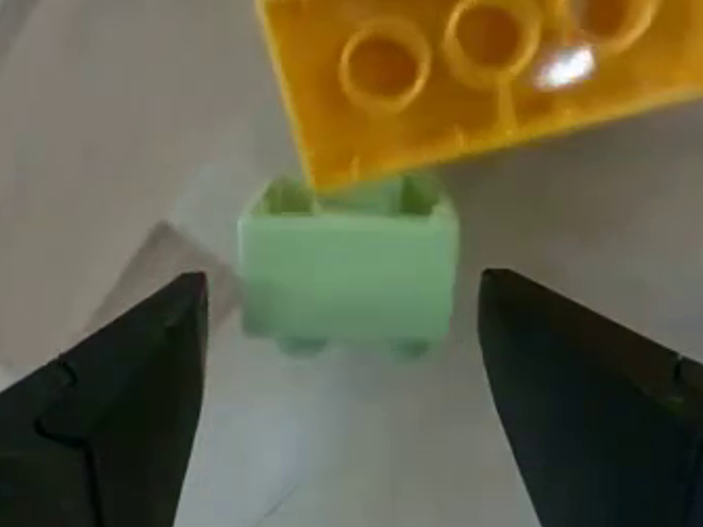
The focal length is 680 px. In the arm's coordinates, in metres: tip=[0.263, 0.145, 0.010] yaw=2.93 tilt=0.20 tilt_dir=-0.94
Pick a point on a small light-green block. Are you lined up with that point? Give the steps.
Small light-green block: at (349, 267)
Where the gripper would land: (349, 296)
Error right in the picture ≈ 0.000 m
Error up in the picture ≈ 0.007 m
Picture right, in the arm's axes = (cos(yaw), sin(yaw)) = (cos(2.93), sin(2.93)) = (-0.978, 0.210)
Picture up, in the arm's axes = (-sin(yaw), cos(yaw)) = (-0.210, -0.978)
Move = error right · picture right + error up · picture up = 0.000 · (-0.978, 0.210) + 0.007 · (-0.210, -0.978) = (-0.001, -0.007) m
New position = tip + move = (0.263, 0.145) + (-0.001, -0.007) = (0.262, 0.138) m
Distance to move = √((-0.001)² + (-0.007)²) = 0.007 m
Lined up (within 0.02 m)? 0.007 < 0.02, so yes
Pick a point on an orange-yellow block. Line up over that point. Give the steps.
Orange-yellow block: at (513, 26)
Where the gripper would land: (349, 296)
Error right in the picture ≈ 0.024 m
Error up in the picture ≈ 0.042 m
Picture right, in the arm's axes = (cos(yaw), sin(yaw)) = (cos(2.93), sin(2.93)) = (-0.978, 0.210)
Picture up, in the arm's axes = (-sin(yaw), cos(yaw)) = (-0.210, -0.978)
Move = error right · picture right + error up · picture up = 0.024 · (-0.978, 0.210) + 0.042 · (-0.210, -0.978) = (-0.032, -0.036) m
New position = tip + move = (0.263, 0.145) + (-0.032, -0.036) = (0.231, 0.109) m
Distance to move = √((-0.032)² + (-0.036)²) = 0.048 m
Lined up before the move (within 0.02 m)? 0.048 ≥ 0.02, so no
